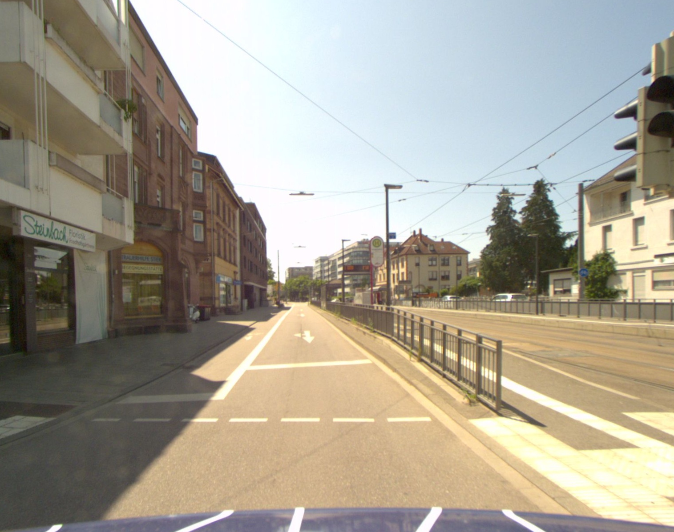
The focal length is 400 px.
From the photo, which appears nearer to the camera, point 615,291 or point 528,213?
point 615,291

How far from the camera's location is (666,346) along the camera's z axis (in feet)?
40.6

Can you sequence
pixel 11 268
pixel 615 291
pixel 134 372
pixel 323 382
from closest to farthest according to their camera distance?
pixel 323 382 < pixel 134 372 < pixel 11 268 < pixel 615 291

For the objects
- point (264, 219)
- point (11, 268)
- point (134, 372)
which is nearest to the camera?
point (134, 372)

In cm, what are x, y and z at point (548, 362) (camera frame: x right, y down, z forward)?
(494, 233, 995)

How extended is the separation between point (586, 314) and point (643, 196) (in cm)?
1988

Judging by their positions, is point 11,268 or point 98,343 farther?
point 98,343

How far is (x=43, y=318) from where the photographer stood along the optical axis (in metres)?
11.1

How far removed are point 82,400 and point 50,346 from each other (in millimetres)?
5864

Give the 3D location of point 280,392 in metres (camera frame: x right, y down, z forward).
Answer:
(-1.06, 2.30, 7.08)

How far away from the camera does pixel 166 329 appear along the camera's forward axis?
665 inches

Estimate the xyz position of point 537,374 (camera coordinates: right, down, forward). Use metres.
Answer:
(3.71, 2.07, 7.83)

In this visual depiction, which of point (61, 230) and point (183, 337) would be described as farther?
point (183, 337)

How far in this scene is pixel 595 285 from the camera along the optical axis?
1398 inches

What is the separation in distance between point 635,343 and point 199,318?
20543 millimetres

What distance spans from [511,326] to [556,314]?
375 centimetres

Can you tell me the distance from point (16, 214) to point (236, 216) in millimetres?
39692

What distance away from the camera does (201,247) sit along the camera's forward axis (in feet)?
89.8

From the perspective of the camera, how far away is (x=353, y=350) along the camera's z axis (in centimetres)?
1232

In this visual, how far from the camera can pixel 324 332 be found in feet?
60.3

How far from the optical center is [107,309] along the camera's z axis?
47.0 ft

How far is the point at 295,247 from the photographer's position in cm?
5550

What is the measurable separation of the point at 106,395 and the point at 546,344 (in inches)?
483
